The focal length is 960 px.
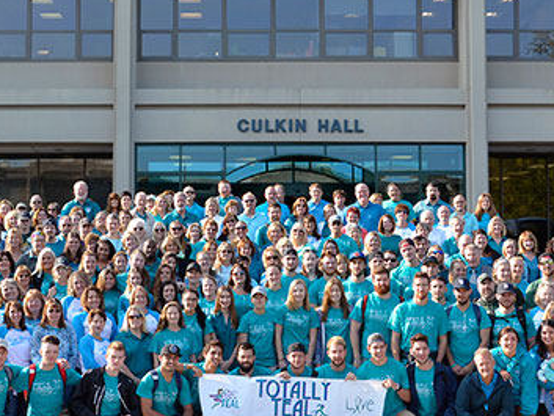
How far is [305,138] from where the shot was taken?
73.1 ft

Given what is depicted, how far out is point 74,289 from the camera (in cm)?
1082

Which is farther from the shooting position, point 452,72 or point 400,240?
point 452,72

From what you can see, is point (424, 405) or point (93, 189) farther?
point (93, 189)

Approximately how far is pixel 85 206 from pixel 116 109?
5.67 metres

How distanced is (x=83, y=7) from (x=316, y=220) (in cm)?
1080

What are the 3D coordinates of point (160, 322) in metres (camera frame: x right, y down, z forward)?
(-1.26, 1.24, 10.28)

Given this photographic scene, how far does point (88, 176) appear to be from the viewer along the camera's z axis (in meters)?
24.3

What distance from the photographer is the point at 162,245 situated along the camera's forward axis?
12601 mm

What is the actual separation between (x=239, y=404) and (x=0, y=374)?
247 centimetres

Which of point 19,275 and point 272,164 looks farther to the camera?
point 272,164

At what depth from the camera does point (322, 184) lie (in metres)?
22.8

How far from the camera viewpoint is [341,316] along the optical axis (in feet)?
35.2

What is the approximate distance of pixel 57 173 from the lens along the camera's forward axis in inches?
959

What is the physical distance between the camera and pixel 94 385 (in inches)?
378

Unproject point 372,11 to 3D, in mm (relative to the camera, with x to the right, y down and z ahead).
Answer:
(2270, -4696, 23143)

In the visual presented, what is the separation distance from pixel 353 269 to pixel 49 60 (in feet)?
44.3

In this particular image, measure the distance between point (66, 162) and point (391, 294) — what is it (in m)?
15.0

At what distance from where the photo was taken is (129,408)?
9602 mm

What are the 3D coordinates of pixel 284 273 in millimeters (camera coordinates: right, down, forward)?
(84, 766, 11193)

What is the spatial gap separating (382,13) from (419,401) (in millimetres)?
14744

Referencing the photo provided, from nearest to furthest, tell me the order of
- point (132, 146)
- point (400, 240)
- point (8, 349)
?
point (8, 349), point (400, 240), point (132, 146)

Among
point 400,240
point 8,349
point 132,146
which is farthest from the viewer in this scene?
point 132,146
